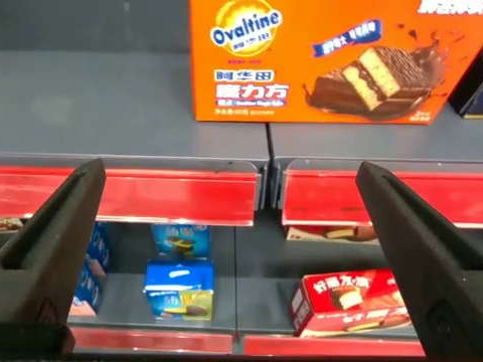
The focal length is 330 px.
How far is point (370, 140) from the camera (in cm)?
23.8
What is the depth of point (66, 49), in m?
0.32
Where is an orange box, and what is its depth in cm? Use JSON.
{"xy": [310, 60], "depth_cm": 21.2}
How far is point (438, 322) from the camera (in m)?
0.08
